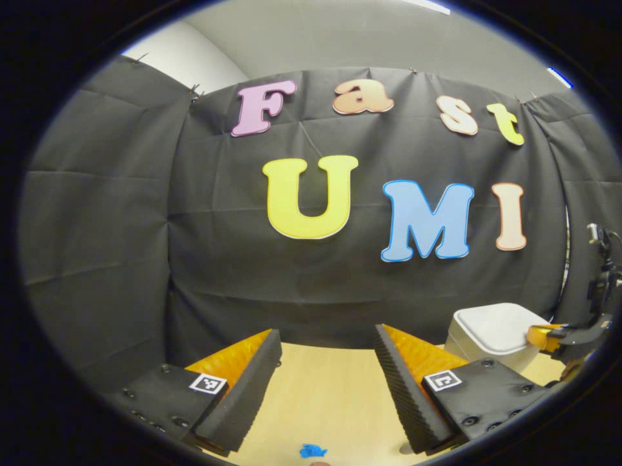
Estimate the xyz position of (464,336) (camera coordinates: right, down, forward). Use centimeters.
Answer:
(30.8, 23.8, 27.9)

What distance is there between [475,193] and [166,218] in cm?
146.5

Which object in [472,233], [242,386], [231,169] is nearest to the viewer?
[242,386]

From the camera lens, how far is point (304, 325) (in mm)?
761

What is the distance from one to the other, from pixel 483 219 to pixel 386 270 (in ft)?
1.652

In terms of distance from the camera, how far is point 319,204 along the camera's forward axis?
76.3 centimetres

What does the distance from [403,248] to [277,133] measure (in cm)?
75.2

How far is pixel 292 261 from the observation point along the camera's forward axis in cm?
77.3

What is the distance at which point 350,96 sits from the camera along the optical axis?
0.758m

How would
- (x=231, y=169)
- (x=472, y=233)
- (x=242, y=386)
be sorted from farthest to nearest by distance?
(x=231, y=169) → (x=472, y=233) → (x=242, y=386)

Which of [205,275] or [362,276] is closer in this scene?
[362,276]

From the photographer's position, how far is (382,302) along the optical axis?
0.711m

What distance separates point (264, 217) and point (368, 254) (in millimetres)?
430

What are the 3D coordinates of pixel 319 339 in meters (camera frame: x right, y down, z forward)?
(0.030, 0.497, 0.749)

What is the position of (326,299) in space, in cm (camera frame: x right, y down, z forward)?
(5.6, 28.6, 74.8)

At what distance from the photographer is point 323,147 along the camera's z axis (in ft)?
2.523

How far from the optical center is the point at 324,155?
767mm

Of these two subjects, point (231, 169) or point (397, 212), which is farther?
point (231, 169)

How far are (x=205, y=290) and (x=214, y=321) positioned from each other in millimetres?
176

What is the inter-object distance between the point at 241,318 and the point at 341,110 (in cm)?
112.6

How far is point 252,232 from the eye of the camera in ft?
2.633

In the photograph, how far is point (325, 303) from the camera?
2.456ft
